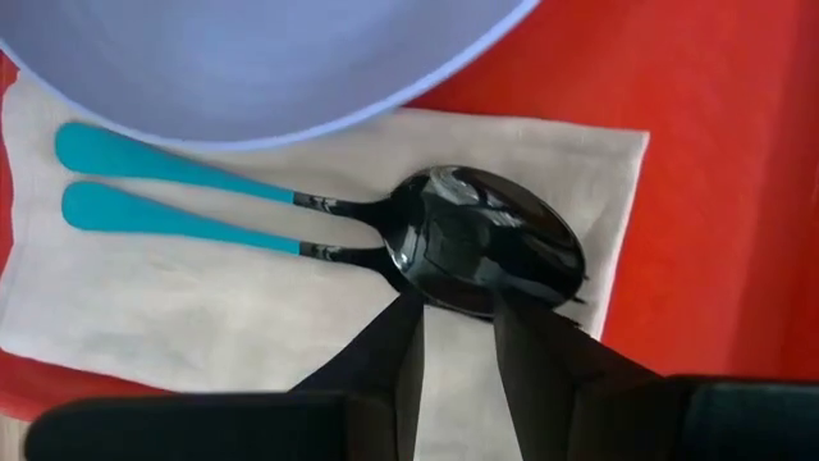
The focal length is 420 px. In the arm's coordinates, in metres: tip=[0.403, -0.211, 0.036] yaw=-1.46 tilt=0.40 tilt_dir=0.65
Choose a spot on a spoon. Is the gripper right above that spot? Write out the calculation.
Spoon: at (481, 243)
Where the gripper would land: (461, 294)
Gap right in the picture ≈ 0.006 m
Gap up in the picture ≈ 0.014 m
Picture right, in the arm's axes = (cos(yaw), sin(yaw)) = (cos(-1.46), sin(-1.46)) = (0.111, -0.994)
Picture up, in the arm's axes = (-sin(yaw), cos(yaw)) = (0.994, 0.111)
Move = gap right · picture right + gap up · picture up = 0.006 · (0.111, -0.994) + 0.014 · (0.994, 0.111) = (0.015, -0.004) m
Goal = tip + move = (0.403, -0.211) + (0.015, -0.004) = (0.418, -0.215) m
Length of the move = √(0.015² + (-0.004)²) = 0.016 m
Lined up (within 0.02 m)? 0.016 < 0.02, so yes
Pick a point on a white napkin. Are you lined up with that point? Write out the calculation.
White napkin: at (172, 313)
Where the gripper would land: (461, 294)
Gap right in the picture ≈ -0.115 m
Gap up in the picture ≈ -0.014 m
Picture right, in the arm's axes = (cos(yaw), sin(yaw)) = (cos(-1.46), sin(-1.46)) = (0.111, -0.994)
Picture up, in the arm's axes = (-sin(yaw), cos(yaw)) = (0.994, 0.111)
Move = gap right · picture right + gap up · picture up = -0.115 · (0.111, -0.994) + (-0.014) · (0.994, 0.111) = (-0.027, 0.113) m
Goal = tip + move = (0.403, -0.211) + (-0.027, 0.113) = (0.376, -0.098) m
Length of the move = √((-0.027)² + 0.113²) = 0.116 m
Lined up (within 0.02 m)? 0.116 ≥ 0.02, so no
